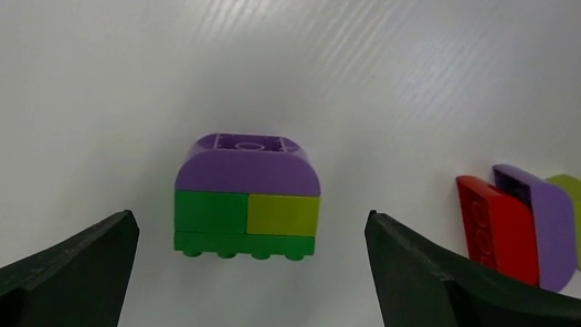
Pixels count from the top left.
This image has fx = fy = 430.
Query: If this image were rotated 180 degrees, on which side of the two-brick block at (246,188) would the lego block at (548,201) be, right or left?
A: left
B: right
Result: A: left
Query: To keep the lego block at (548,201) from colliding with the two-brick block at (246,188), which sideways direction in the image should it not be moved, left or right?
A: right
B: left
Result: B: left
